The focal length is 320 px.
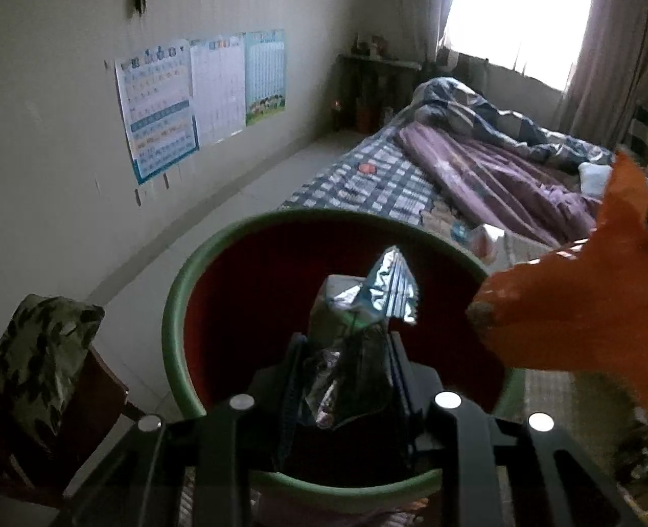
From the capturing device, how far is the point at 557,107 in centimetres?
191.4

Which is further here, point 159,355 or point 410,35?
point 410,35

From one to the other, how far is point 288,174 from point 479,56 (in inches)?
76.90

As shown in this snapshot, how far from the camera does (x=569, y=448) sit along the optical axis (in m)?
0.046

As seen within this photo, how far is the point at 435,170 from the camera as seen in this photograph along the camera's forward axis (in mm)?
1156

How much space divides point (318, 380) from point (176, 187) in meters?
1.572

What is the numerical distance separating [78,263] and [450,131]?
1.843 metres

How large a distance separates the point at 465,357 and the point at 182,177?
61.24 inches

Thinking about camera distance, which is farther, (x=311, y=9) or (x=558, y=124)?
(x=558, y=124)

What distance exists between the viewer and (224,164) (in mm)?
1686

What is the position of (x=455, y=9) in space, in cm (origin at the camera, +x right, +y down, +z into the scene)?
(105.7, -216.2, 183.8)

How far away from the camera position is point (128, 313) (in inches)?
46.24

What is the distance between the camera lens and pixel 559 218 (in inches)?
35.68

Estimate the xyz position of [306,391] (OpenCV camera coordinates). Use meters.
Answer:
(-0.006, 0.042, 0.097)

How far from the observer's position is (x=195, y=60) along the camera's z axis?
1152 mm

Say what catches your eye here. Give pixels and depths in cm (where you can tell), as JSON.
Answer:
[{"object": "orange wrapper", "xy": [581, 300]}, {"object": "bed", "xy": [479, 167], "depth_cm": 116.2}, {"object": "bright curtained window", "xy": [519, 8]}, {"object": "crumpled silver foil wrapper", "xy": [366, 310], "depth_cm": 10.8}, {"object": "bin", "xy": [182, 300], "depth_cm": 18.6}]

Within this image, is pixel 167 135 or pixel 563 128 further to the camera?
pixel 563 128

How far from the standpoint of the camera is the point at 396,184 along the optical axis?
3.572ft
